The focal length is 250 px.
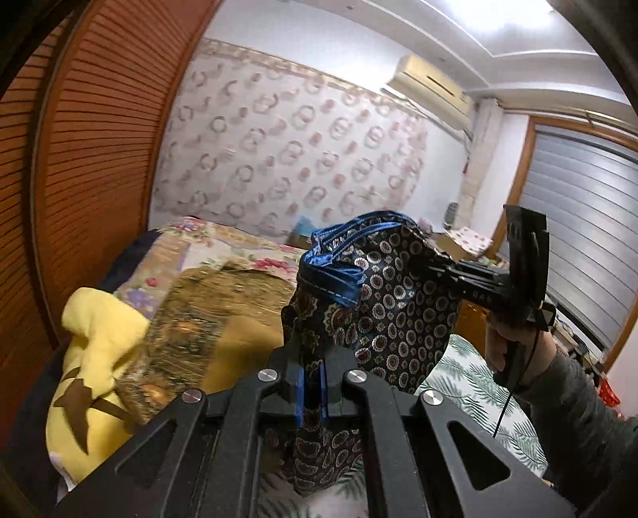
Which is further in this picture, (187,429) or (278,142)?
(278,142)

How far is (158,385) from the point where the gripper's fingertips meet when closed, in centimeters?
17.1

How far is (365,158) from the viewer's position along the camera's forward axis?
1871 millimetres

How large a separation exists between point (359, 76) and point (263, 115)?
2.800 ft

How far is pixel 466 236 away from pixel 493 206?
1.328 feet

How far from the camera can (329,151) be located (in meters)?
1.802

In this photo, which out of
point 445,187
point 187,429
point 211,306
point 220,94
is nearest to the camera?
point 187,429

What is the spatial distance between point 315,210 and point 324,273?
6.439 feet

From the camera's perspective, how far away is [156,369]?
19.4 centimetres

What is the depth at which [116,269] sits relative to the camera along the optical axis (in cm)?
62.5

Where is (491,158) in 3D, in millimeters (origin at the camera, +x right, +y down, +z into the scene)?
(1680, -1025, 1673)

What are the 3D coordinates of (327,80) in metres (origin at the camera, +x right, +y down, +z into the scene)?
(0.128, -1.470, 1.516)

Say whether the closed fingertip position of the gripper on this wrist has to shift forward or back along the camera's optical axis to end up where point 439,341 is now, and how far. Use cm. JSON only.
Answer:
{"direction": "forward", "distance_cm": 4.6}

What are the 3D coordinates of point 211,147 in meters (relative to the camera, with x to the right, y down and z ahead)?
(-0.763, -0.924, 1.611)

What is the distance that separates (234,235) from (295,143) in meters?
0.971

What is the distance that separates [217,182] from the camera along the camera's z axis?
5.721 ft

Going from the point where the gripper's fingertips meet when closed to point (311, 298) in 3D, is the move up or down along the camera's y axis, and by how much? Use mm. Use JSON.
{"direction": "up", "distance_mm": 23}

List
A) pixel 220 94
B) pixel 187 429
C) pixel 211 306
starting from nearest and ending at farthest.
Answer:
1. pixel 187 429
2. pixel 211 306
3. pixel 220 94

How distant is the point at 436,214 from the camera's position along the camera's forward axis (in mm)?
2202

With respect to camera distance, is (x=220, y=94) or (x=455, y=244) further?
(x=455, y=244)

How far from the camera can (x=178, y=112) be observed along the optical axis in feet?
4.631

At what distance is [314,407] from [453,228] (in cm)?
232.4

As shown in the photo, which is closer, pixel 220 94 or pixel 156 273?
pixel 156 273

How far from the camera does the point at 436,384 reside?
0.360 m

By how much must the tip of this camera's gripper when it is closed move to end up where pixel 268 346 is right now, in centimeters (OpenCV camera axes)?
(-4.7, 4.9, 12.5)

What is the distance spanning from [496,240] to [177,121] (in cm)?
278.7

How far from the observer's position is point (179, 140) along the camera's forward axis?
152.6cm
